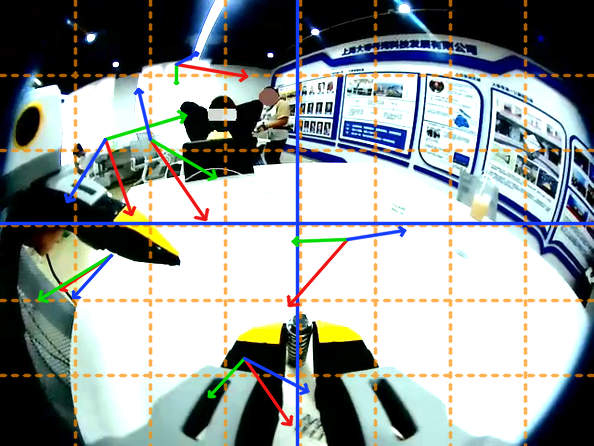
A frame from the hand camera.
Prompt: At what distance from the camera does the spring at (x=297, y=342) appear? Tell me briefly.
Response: Looks like 0.10 metres.

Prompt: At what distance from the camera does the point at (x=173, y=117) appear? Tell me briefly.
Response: Looks like 3.07 metres.

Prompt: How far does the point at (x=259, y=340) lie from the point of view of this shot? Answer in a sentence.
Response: That's 0.08 metres.

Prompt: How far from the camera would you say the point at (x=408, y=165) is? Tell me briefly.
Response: 1.89 metres or so.

